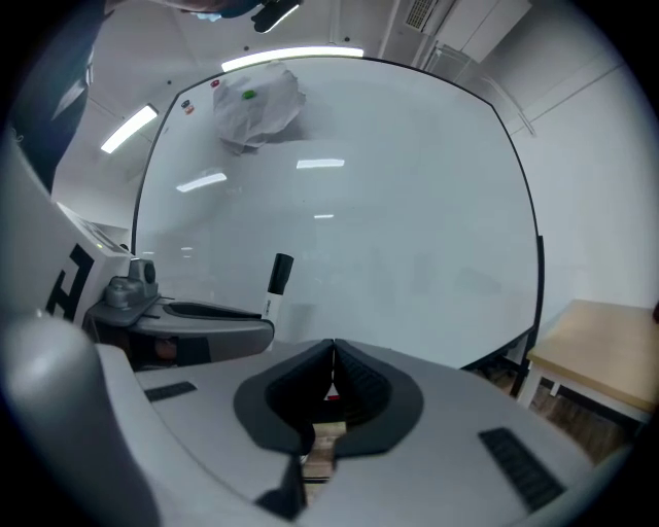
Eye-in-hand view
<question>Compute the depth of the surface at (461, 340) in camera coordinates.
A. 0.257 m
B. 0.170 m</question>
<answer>A.</answer>
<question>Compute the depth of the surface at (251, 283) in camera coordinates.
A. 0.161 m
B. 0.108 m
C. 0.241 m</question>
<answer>C.</answer>
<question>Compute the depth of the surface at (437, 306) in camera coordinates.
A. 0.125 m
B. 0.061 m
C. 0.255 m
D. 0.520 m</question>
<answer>C.</answer>
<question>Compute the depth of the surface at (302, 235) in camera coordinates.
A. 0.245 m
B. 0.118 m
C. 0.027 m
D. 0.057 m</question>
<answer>A.</answer>
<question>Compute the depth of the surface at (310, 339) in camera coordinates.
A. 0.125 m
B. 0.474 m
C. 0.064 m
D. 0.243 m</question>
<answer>D.</answer>
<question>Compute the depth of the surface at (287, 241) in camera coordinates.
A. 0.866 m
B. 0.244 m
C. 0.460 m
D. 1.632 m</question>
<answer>B.</answer>
